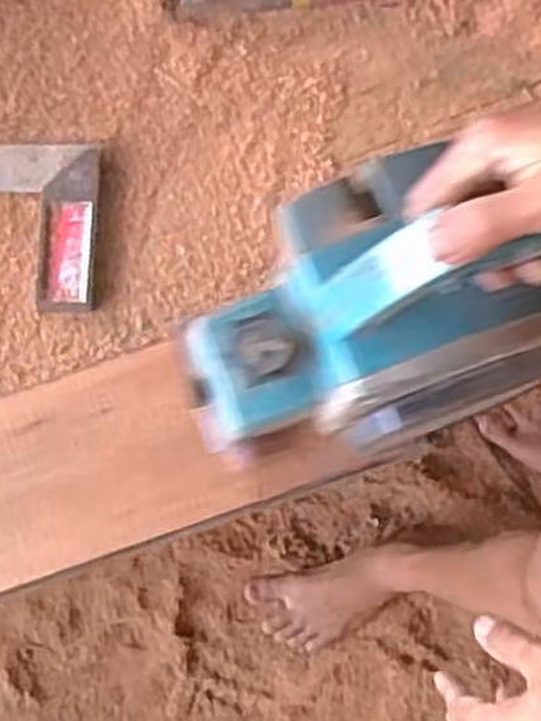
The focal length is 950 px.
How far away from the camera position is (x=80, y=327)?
0.658 m

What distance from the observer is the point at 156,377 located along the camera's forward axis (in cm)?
60.3

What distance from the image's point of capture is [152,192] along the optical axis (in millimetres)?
677

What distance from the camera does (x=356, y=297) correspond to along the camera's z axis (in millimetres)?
501

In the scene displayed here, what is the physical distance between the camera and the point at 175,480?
0.592 metres

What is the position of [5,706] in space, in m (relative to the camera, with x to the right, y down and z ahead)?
(-0.341, 0.446, 1.183)

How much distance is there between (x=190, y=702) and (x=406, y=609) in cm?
30.9

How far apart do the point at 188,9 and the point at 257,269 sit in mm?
199

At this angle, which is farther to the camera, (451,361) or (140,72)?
(140,72)

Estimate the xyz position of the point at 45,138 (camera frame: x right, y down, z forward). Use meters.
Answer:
(-0.165, -0.162, 0.685)

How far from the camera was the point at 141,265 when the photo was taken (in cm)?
66.9

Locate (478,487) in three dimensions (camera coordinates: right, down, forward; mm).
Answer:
(275, 170, 1293)

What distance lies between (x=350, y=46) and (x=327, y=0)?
0.037 metres

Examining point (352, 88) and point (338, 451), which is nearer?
point (338, 451)

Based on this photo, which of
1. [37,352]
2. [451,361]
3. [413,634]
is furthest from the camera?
[413,634]

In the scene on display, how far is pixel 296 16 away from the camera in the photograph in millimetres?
706

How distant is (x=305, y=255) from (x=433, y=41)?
0.258 m

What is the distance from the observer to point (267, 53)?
698mm

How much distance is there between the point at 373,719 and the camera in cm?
121.5

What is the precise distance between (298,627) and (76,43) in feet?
2.674

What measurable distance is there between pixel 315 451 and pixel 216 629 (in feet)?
2.331

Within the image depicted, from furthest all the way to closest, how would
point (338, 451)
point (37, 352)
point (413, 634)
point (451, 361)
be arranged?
point (413, 634), point (37, 352), point (338, 451), point (451, 361)
